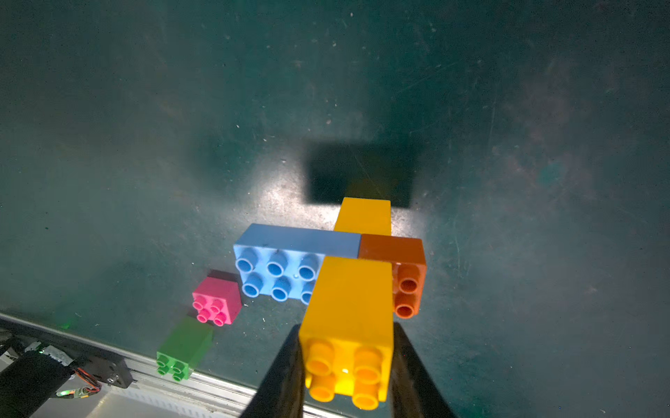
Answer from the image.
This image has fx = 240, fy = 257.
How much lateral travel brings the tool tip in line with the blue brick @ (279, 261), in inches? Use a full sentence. Laterally, the blue brick @ (279, 261) lies away from the gripper tips by 1.1 inches to the left.
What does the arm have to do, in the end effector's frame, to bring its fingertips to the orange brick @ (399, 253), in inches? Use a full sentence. Move 1.0 inches to the right, 1.0 inches up and 0.8 inches forward.
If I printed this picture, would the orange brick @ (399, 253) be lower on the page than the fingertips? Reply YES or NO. NO.
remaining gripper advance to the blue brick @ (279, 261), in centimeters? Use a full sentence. The gripper's remaining advance to be level with the blue brick @ (279, 261) is 2.2 centimeters.
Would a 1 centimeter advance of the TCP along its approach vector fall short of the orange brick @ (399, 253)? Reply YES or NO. YES
